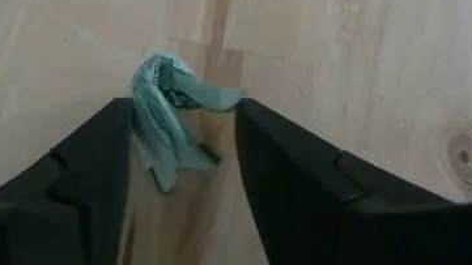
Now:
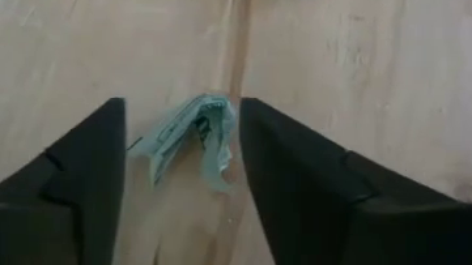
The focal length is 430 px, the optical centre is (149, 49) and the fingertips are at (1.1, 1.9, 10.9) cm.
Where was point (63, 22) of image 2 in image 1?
out of view
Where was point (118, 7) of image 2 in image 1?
out of view
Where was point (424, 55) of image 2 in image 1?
[416, 2]
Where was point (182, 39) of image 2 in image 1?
out of view
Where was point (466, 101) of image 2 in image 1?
[460, 49]
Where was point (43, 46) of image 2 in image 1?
[7, 1]
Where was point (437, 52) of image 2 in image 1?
out of view
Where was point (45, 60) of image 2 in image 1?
[9, 16]
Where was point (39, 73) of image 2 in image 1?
[3, 31]
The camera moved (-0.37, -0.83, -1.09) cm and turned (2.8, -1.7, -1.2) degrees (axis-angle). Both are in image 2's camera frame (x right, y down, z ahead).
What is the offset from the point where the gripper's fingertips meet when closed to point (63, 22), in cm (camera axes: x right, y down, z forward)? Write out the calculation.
In image 1: out of view, so can't triangulate
Depth ~ 15.1 cm
Right of the camera = (x - centre x) * depth / focal length = (63 - 149) * 15.1 / 430 = -3.0 cm
Down from the camera = (y - centre y) * depth / focal length = (22 - 49) * 15.1 / 430 = -0.9 cm
From the fingertips = (right, down, depth) - fingertips = (-3.0, -0.9, 15.1) - (1.1, 1.9, 10.9) = (-4.1, -2.8, 4.2) cm
Would closing now pinch that exact spot? no
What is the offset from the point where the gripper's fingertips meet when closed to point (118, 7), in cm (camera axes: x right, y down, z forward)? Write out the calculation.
In image 1: out of view, so can't triangulate
Depth ~ 15.3 cm
Right of the camera = (x - centre x) * depth / focal length = (118 - 149) * 15.3 / 430 = -1.1 cm
Down from the camera = (y - centre y) * depth / focal length = (7 - 49) * 15.3 / 430 = -1.5 cm
From the fingertips = (right, down, depth) - fingertips = (-1.1, -1.5, 15.3) - (1.1, 1.9, 10.9) = (-2.2, -3.4, 4.4) cm
Would closing now pinch that exact spot? no
